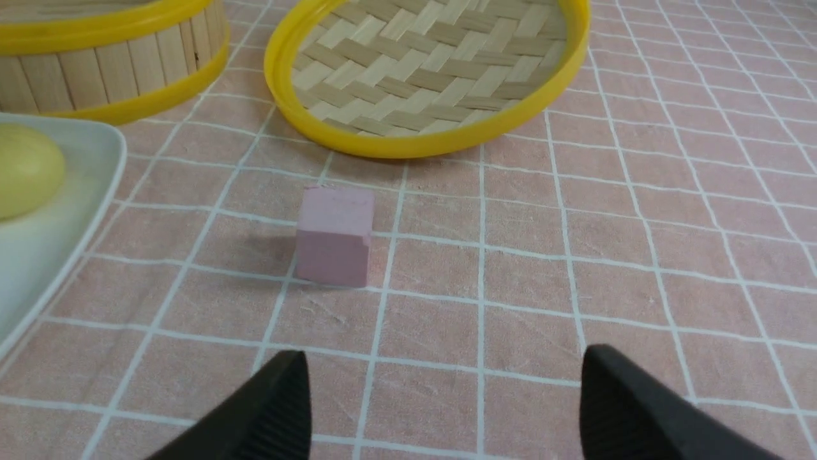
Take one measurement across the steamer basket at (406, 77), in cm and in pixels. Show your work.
True size ≈ 20.6 cm
Opposite edges: (267, 79), (571, 79)
Size in the image = 571 − 267 = 304 px
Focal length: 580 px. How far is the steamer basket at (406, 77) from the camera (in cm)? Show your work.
Depth = focal length × true size ÷ size in the image = 580 × 20.6 ÷ 304 = 39.3 cm
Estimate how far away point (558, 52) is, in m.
0.377
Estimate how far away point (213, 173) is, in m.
0.341
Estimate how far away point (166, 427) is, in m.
0.226
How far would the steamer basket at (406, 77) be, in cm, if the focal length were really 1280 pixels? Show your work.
Depth = focal length × true size ÷ size in the image = 1280 × 20.6 ÷ 304 = 86.7 cm
